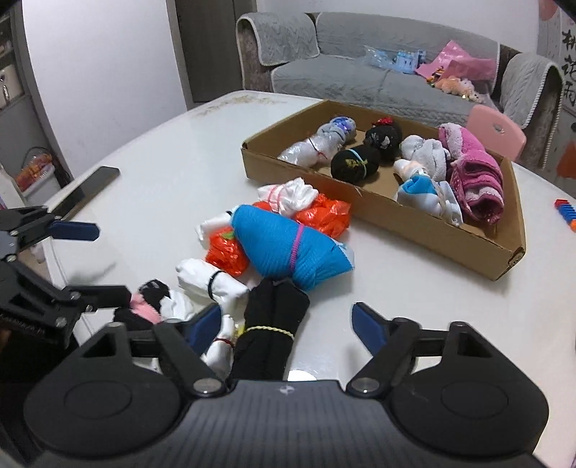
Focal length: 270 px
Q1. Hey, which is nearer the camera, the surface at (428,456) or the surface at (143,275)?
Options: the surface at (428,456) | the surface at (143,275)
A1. the surface at (428,456)

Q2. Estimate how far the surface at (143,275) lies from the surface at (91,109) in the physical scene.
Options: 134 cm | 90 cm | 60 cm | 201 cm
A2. 134 cm

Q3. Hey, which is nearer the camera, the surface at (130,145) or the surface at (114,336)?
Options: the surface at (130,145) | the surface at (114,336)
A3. the surface at (114,336)

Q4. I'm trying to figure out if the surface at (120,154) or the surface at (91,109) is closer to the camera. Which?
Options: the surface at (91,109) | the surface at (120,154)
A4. the surface at (120,154)

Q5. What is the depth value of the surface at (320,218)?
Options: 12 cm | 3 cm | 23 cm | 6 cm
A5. 23 cm

